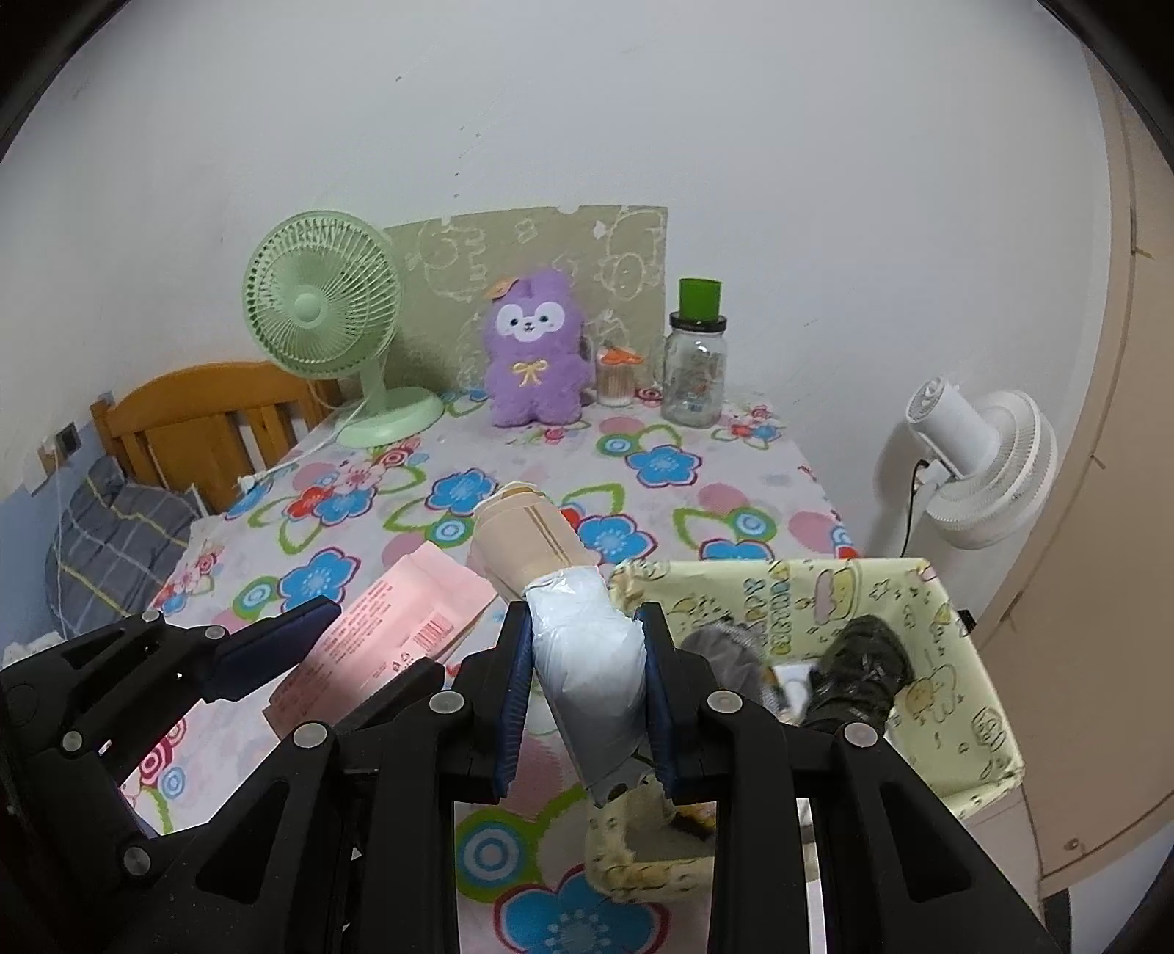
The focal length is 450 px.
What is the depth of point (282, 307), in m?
0.407
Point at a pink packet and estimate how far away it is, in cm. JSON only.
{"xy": [395, 630], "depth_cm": 13.5}
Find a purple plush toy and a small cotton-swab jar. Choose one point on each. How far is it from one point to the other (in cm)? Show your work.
Purple plush toy: at (536, 359), depth ≈ 55.4 cm
Small cotton-swab jar: at (615, 379), depth ≈ 60.7 cm
Offset across the image ≈ 10.6 cm
Depth offset = 60.7 - 55.4 = 5.3 cm
Straight-line distance = sqrt(offset across the image^2 + depth offset^2) = sqrt(10.6^2 + 5.3^2) = 11.9 cm
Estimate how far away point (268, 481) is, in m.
0.508
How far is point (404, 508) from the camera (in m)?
0.449
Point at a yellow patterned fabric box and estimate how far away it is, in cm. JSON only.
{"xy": [954, 660], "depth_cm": 16.9}
